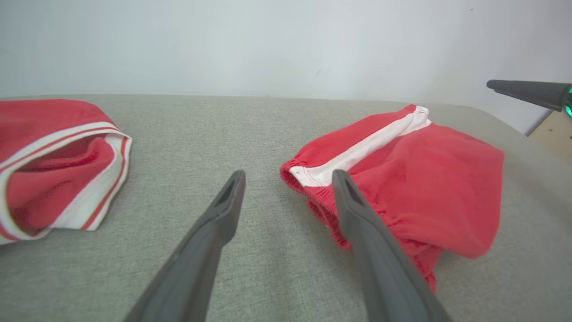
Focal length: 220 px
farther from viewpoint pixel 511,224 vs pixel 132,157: pixel 511,224
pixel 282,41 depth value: 18 inches
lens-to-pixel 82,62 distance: 15 inches
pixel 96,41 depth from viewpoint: 14 inches
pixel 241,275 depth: 6 inches
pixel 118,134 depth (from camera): 8 inches
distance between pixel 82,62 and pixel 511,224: 28 inches
